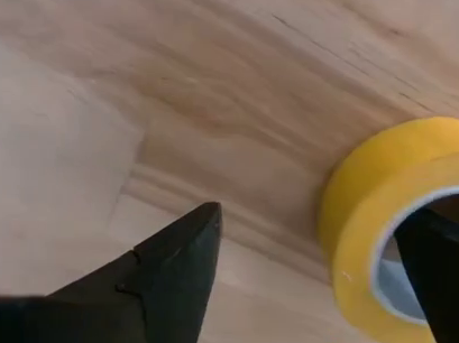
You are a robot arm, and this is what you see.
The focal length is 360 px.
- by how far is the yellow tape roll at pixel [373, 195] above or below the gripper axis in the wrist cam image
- Up 1.8 centimeters
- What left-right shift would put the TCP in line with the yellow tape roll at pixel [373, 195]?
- Right 1.0 centimeters
